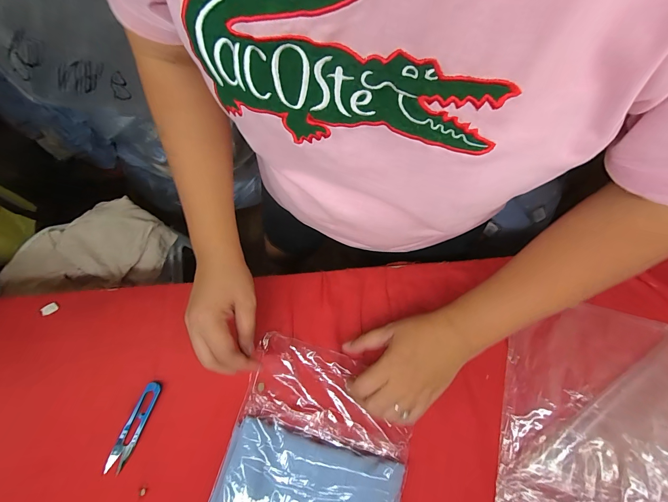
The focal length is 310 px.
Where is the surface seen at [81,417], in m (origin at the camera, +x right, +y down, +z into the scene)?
(-0.321, 0.212, 0.399)

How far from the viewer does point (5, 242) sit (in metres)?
0.78

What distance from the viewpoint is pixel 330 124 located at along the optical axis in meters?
0.22

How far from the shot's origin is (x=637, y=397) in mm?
398

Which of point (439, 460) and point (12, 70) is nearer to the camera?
point (439, 460)

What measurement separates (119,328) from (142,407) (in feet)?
0.37

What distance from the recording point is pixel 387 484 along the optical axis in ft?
1.15

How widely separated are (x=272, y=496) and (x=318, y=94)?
407 mm

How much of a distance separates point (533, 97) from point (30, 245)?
36.54 inches

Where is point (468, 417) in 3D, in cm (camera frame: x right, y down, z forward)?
(17.4, 21.4, 40.5)

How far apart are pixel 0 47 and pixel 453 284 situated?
34.92 inches

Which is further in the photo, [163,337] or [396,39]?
[163,337]

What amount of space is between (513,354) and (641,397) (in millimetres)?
155

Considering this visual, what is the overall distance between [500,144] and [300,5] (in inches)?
5.32

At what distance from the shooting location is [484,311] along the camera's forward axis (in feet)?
1.07

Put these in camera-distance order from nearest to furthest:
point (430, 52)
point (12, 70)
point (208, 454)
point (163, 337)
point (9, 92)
point (430, 52)
point (208, 454)
point (163, 337)
point (12, 70)
point (9, 92)

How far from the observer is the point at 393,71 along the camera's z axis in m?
0.18

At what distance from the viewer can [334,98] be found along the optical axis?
204mm

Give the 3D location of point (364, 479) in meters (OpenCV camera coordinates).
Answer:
(0.035, 0.256, 0.352)

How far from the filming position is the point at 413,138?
201mm

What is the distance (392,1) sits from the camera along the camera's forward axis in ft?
0.51

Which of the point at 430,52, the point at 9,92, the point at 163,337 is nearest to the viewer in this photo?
the point at 430,52
